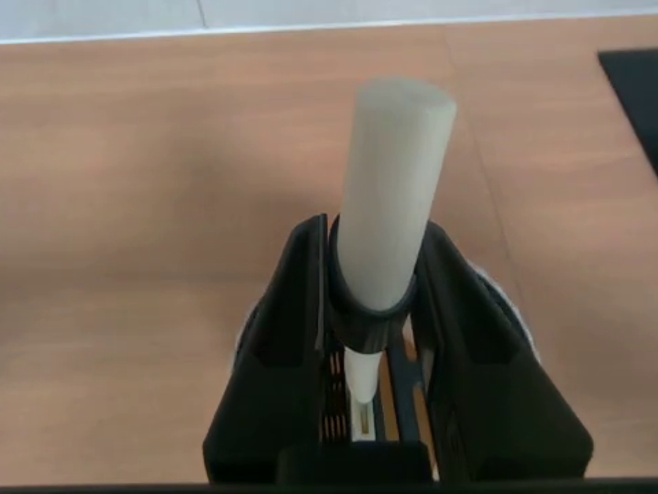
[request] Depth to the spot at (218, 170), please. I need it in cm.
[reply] 47.5
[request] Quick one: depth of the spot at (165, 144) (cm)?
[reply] 49.0
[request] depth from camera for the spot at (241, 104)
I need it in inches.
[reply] 20.0
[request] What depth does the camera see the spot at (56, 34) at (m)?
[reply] 0.564
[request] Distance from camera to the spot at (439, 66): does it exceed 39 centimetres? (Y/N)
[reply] Y
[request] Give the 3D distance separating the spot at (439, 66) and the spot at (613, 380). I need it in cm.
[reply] 38.3
